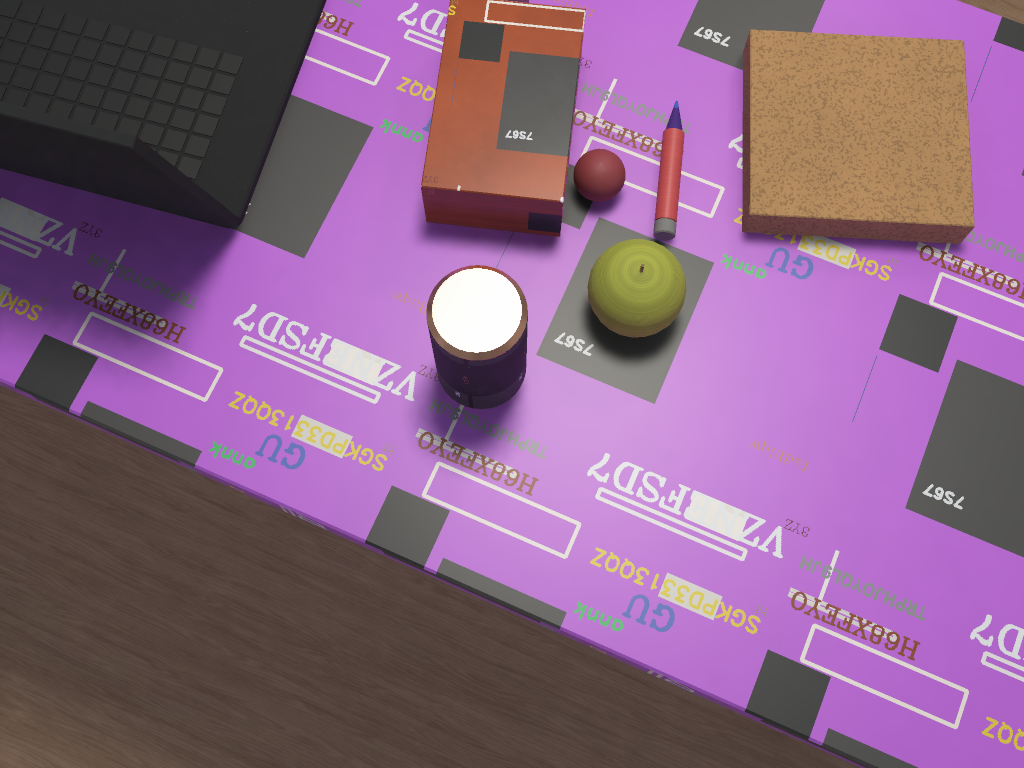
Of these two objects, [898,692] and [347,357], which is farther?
[347,357]

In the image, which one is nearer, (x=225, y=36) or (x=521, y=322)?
(x=521, y=322)

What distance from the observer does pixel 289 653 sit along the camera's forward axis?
5.797 ft

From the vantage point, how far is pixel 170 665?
1762mm

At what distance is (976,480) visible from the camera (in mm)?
875

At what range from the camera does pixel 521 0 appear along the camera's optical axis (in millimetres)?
964

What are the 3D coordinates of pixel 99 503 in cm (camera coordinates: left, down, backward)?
(62.3, 18.1, -183.3)

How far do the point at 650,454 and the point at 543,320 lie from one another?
5.08 inches

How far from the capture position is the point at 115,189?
89.5 centimetres

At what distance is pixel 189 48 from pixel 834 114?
50.9 centimetres

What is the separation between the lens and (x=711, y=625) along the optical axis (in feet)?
2.77

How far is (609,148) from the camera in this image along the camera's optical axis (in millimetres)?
954

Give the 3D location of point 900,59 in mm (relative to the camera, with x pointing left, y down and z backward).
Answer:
(-301, -252, -940)

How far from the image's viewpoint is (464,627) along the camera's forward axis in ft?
5.83

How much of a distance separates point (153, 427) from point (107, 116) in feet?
0.83

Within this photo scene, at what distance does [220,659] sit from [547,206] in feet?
3.68

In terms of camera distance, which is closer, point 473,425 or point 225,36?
point 473,425
